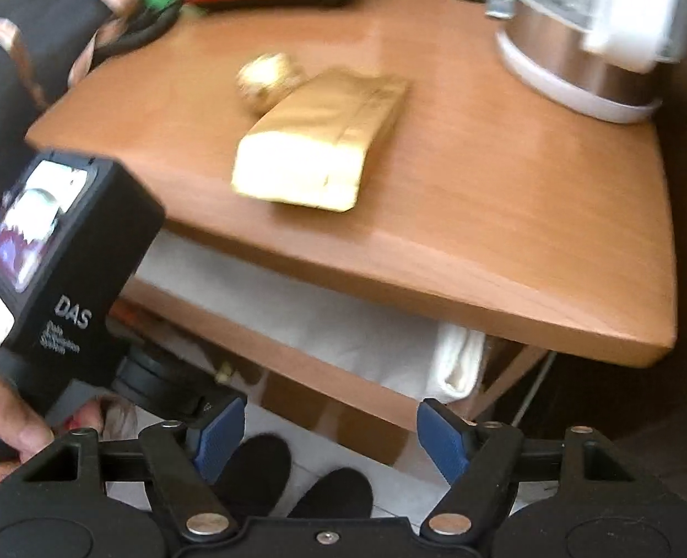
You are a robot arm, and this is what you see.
How far is it from pixel column 171, row 131 over to the tabletop at pixel column 493, row 227 (cm)? 22.5 centimetres
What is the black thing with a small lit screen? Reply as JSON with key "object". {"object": "handheld electronic device"}
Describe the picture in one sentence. A gripper with blue-padded jaws faces a wooden table holding a gold pouch, a gold ball and part of a metallic appliance or container with a white base, while a hand holds a black device at the left.
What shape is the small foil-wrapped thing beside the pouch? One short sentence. It is round, like a ball.
